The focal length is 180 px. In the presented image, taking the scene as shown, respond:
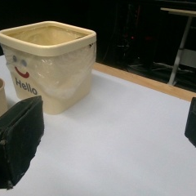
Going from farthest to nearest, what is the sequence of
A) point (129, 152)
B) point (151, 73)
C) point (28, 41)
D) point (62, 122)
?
point (151, 73) → point (28, 41) → point (62, 122) → point (129, 152)

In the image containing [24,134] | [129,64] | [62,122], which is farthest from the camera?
[129,64]

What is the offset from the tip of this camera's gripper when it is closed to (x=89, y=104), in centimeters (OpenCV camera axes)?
(-2.8, 1.0, 30.1)

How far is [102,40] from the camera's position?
1.800 m

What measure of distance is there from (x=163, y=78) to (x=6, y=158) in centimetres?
207.9

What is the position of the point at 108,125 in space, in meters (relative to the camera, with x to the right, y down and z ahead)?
(0.020, 0.055, 0.357)

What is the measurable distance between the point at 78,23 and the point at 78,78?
1.336 metres

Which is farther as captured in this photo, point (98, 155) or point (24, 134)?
point (98, 155)

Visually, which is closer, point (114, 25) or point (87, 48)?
point (87, 48)

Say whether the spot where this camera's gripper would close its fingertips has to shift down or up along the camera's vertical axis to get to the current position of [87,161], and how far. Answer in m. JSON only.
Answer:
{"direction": "down", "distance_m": 0.094}

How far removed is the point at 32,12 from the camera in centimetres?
103.0

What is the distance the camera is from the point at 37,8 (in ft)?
3.482

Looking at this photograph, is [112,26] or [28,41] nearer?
[28,41]

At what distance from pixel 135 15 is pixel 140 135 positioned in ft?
6.344

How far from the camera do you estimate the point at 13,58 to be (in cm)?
34.5

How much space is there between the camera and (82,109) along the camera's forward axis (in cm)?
39.6

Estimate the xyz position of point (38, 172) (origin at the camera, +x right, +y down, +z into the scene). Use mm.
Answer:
(-88, 111, 261)

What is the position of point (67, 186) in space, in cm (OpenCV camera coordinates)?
(-4.3, 12.3, 24.6)

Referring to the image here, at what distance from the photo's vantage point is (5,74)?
52.2cm

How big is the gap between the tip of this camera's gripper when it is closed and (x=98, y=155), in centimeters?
20.1

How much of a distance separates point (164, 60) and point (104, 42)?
2.422 feet

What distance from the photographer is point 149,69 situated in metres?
2.138

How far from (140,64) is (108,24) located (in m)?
0.728

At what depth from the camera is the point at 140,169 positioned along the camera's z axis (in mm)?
275

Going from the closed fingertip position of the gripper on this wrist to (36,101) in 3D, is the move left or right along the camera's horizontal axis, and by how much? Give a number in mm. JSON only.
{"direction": "left", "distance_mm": 38}

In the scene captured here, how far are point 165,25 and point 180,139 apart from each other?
1.816m

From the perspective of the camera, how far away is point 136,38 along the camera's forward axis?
209.4 centimetres
